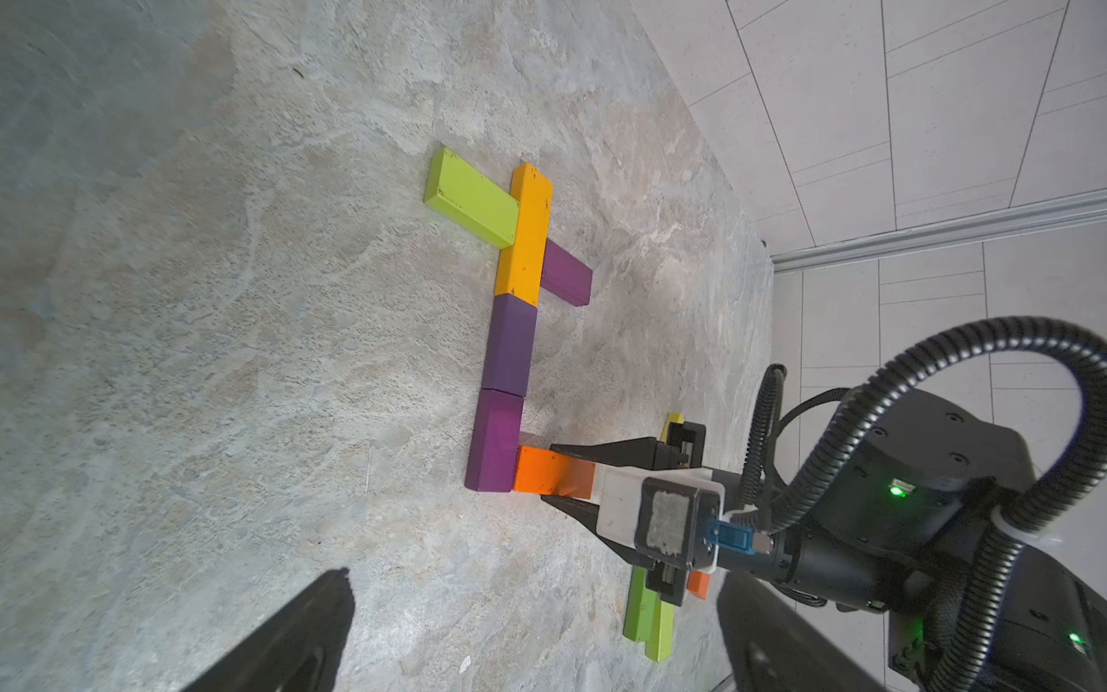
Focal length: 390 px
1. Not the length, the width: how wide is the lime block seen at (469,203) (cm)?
3.4
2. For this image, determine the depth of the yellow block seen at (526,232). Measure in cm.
26.4
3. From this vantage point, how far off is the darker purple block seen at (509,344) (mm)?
252
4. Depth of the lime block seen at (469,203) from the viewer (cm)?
23.1
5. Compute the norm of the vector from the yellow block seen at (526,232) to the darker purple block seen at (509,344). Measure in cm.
7.4
